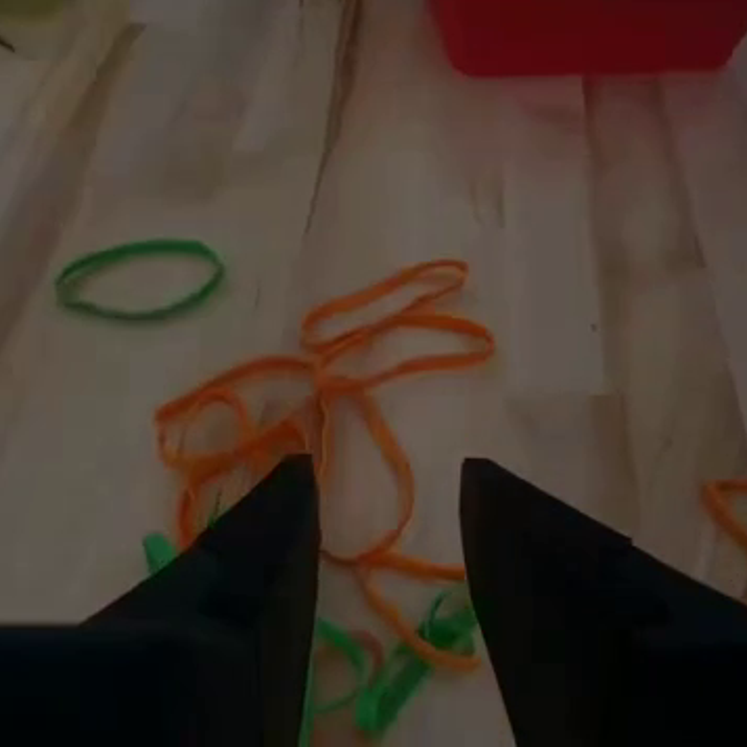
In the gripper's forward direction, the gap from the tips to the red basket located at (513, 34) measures 31.4 cm.
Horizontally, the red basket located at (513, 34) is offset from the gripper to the right.
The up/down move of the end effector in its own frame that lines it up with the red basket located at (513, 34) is 10.6 cm up.
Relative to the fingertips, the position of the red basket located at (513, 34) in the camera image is higher.
